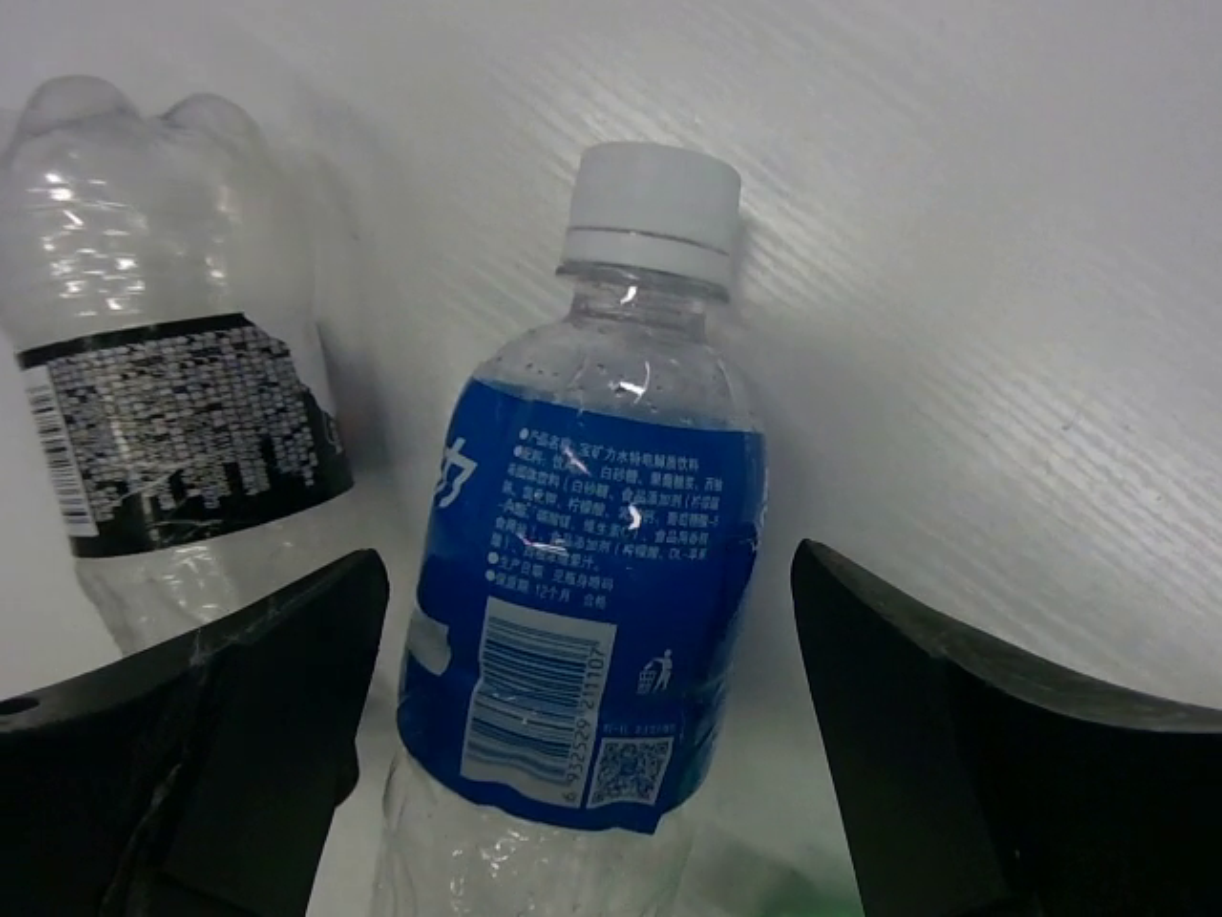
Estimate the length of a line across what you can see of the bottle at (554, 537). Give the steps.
Real span ≈ 5.4 cm
Edges: (433, 514), (750, 574)
Span in pixels = √((750 - 433)² + (574 - 514)²) = 323 px
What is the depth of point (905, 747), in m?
0.092
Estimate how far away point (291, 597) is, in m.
0.113
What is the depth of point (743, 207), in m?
0.156
